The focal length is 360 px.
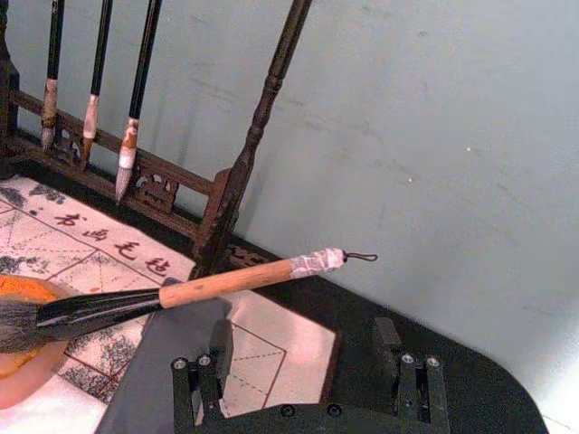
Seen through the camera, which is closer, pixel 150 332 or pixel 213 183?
pixel 150 332

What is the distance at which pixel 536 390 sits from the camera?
0.430 meters

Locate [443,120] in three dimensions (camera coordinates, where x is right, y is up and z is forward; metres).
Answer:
(0.158, 0.098, 0.357)

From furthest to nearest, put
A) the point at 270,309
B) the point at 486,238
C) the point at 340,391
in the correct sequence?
the point at 486,238 → the point at 270,309 → the point at 340,391

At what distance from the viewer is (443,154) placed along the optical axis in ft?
1.208

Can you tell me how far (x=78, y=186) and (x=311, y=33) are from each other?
0.319m

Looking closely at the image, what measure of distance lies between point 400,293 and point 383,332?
30.2cm

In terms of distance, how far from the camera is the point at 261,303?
1.181 feet

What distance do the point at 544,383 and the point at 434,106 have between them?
0.360m

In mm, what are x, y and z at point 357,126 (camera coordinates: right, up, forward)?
(75, 98, 381)

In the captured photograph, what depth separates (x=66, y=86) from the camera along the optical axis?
0.463 m

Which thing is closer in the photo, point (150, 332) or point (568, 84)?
point (150, 332)

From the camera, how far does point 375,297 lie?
448mm

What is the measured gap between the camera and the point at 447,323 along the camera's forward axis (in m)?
0.433

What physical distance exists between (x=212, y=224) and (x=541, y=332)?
15.45 inches

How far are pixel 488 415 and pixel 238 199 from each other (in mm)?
318

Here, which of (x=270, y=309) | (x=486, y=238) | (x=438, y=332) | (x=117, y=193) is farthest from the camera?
(x=438, y=332)

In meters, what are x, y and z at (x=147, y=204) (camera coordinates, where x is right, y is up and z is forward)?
(-0.131, 0.012, 0.333)

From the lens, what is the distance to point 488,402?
1.177ft

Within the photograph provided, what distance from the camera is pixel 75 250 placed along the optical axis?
332mm

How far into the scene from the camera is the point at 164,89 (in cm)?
42.9

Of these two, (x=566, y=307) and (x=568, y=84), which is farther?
(x=566, y=307)

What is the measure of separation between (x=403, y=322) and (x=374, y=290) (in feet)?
0.161
